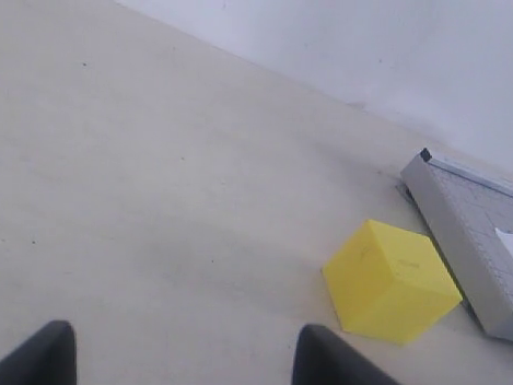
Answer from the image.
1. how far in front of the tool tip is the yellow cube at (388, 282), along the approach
21.6 cm.
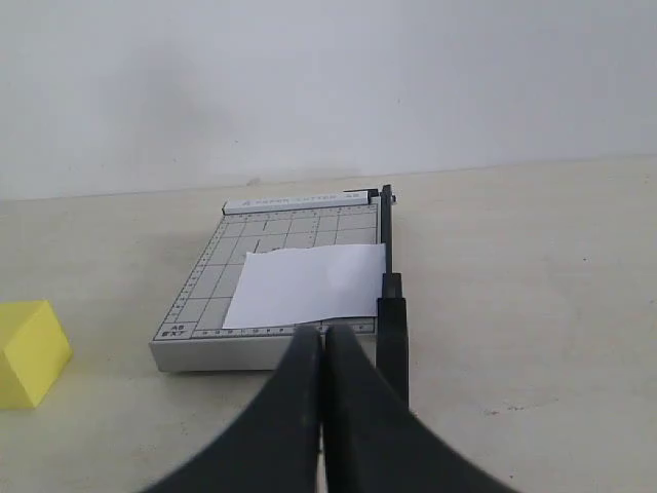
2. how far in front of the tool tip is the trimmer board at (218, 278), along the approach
31.2 cm.
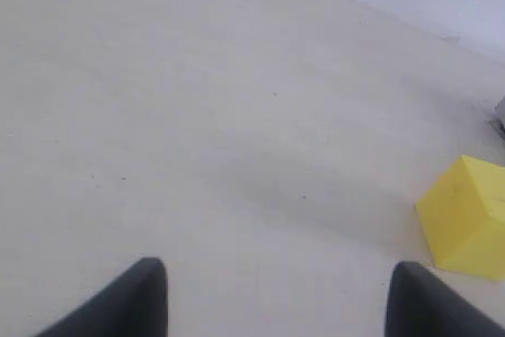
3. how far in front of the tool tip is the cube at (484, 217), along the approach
21.5 cm.
